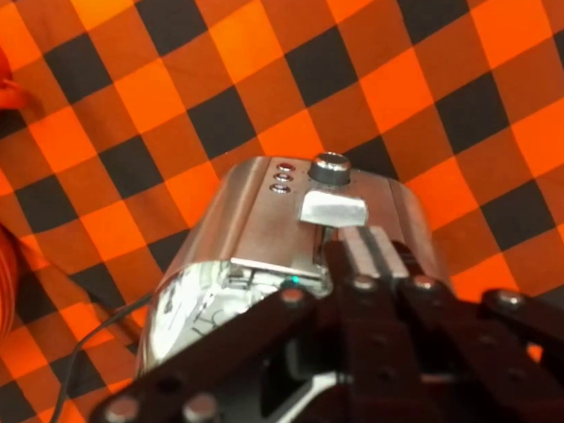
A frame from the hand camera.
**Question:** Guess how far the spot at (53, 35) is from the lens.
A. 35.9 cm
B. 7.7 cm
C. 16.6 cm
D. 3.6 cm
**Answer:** A

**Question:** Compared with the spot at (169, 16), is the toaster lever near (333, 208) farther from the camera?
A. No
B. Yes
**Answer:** A

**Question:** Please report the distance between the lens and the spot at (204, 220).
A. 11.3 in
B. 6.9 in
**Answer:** A

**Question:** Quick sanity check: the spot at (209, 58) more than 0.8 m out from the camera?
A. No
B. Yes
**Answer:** A

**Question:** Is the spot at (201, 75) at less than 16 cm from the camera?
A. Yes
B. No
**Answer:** B

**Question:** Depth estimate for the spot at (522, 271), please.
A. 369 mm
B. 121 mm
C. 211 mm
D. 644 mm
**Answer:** A

